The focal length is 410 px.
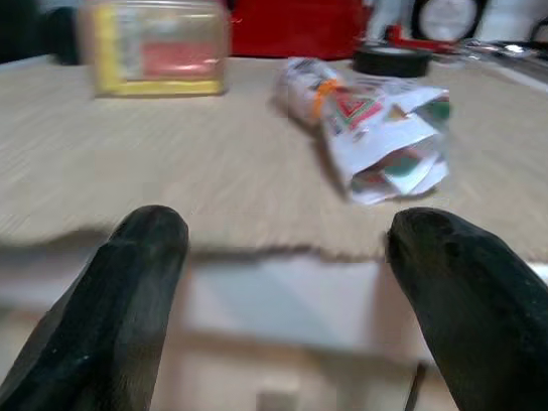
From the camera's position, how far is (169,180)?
5.58 inches

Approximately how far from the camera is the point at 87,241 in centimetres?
11.1

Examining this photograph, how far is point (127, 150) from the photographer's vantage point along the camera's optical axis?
0.170 m

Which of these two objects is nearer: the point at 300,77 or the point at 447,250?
the point at 447,250

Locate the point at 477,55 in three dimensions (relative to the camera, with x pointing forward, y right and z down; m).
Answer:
(0.438, 0.218, -0.161)

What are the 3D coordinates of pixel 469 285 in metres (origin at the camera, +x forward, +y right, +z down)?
(0.070, 0.033, 0.014)

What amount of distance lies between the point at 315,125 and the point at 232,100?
73mm

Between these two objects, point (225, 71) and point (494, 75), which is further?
point (494, 75)

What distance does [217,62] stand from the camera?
245 millimetres

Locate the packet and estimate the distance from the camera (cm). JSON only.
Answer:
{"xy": [367, 129], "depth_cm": 13.4}

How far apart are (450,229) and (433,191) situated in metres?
0.062

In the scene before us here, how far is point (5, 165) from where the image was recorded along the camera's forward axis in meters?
0.153

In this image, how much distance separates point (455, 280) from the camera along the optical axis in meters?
0.075

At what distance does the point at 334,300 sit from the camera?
0.110 m

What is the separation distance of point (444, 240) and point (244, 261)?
0.167ft

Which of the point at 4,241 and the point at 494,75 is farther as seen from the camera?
the point at 494,75

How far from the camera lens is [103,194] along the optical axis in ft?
0.429

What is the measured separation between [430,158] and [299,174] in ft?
0.151
